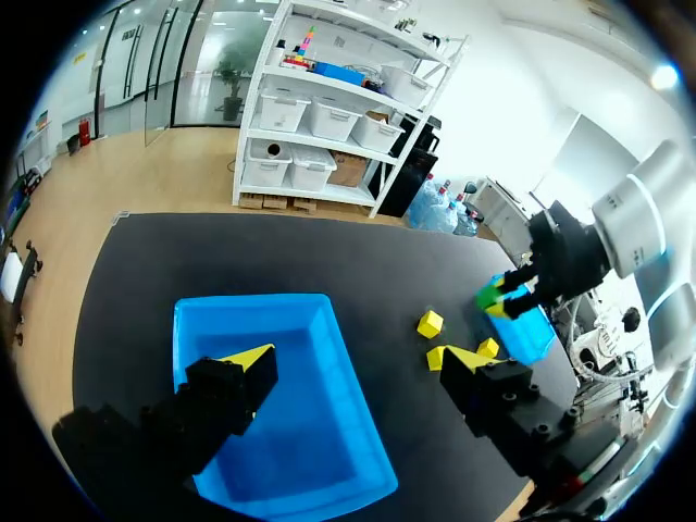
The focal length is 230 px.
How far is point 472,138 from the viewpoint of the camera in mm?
2087

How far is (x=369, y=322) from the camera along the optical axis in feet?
1.114

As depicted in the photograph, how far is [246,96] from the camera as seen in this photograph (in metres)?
1.883

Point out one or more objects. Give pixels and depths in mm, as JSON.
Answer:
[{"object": "held green cube", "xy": [495, 297], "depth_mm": 303}]

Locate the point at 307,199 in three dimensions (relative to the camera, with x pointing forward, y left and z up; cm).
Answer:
(163.5, 38.3, 49.5)

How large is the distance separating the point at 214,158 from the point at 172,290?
2.070 metres

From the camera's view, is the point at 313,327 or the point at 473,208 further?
the point at 473,208

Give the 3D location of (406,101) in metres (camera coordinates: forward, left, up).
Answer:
(1.196, -0.312, 1.074)

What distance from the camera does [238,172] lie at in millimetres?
1231

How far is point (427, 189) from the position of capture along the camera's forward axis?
188.0cm

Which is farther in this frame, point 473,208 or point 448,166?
point 448,166

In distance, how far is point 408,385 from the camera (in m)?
0.290

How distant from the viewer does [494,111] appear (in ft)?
6.011

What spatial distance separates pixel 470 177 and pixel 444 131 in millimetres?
823

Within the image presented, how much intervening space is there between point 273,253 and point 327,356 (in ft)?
0.630

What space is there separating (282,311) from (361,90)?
1.365 meters

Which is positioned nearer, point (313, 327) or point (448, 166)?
point (313, 327)

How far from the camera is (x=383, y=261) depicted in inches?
17.59
